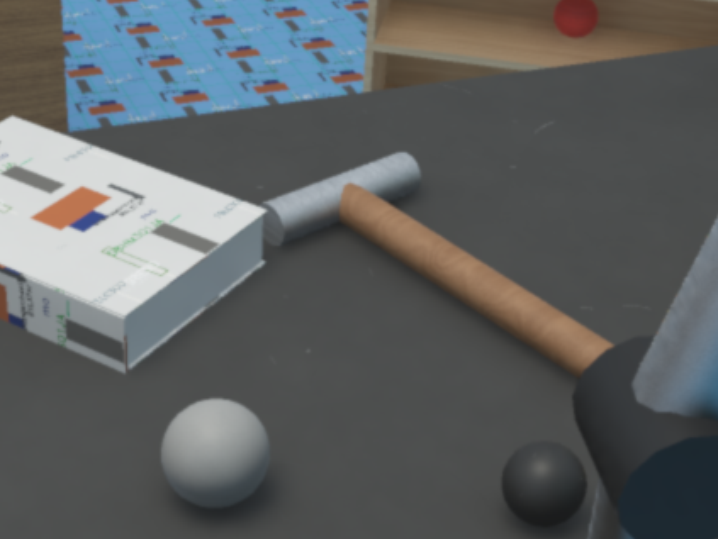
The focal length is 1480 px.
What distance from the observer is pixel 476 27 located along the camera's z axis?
247.7cm

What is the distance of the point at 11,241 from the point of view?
0.81 m

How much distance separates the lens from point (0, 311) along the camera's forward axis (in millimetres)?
803

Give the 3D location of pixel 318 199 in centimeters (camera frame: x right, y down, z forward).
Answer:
(-2.4, -4.2, 88.5)

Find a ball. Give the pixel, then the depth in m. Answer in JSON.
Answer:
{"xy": [214, 453], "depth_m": 0.660}

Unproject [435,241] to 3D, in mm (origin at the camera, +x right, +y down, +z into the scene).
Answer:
(44, -16, 850)

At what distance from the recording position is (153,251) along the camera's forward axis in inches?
31.66

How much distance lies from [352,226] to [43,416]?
236 millimetres

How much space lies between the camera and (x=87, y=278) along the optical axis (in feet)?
2.56

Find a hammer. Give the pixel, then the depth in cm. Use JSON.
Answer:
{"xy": [428, 255], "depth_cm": 84.6}

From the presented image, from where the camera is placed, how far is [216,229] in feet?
2.71

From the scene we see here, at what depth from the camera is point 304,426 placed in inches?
29.29

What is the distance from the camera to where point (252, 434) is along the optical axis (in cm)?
67.1
